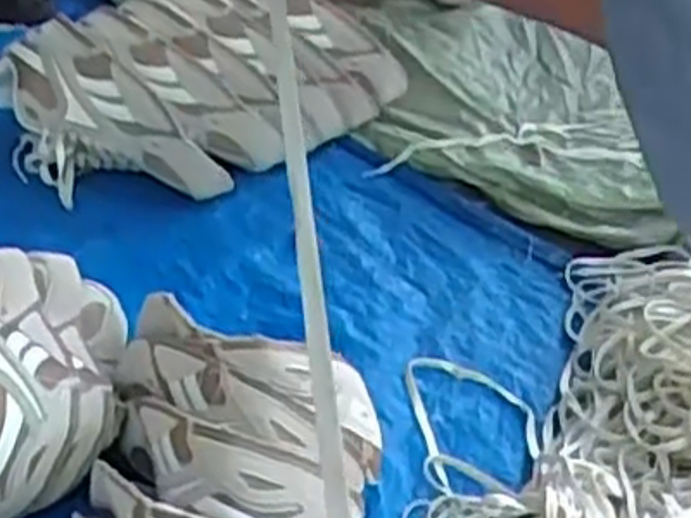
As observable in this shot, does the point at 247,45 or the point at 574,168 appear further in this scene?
the point at 574,168

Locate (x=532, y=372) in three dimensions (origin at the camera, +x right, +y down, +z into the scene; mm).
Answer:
(181, 110, 1062)

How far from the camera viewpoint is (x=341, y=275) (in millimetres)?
1121

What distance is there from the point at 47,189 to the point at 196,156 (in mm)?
154

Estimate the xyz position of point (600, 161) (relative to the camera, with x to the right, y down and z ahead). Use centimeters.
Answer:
(30.9, -11.9, 132.7)

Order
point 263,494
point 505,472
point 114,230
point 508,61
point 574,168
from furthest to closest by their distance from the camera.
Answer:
1. point 508,61
2. point 574,168
3. point 114,230
4. point 505,472
5. point 263,494

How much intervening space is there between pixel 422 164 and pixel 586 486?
491 mm

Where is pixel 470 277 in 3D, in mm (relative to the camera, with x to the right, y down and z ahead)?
(132, 19, 1159)

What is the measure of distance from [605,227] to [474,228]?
0.478 ft

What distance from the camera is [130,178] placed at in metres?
1.167

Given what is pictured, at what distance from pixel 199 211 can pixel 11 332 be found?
32.9cm

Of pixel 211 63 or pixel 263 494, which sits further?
pixel 211 63

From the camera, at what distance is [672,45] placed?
1.247ft

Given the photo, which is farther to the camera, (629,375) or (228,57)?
(228,57)

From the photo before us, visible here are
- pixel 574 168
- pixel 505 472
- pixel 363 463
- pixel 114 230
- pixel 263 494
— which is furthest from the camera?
pixel 574 168

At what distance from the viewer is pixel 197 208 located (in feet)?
3.812

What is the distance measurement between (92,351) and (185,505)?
0.244 m

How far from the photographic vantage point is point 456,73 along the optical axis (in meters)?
1.424

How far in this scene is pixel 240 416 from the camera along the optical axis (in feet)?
2.581

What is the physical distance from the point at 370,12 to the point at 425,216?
273 mm

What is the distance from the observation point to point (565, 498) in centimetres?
86.1

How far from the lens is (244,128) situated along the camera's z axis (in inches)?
46.23

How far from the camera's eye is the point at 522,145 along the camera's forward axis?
131.2 centimetres
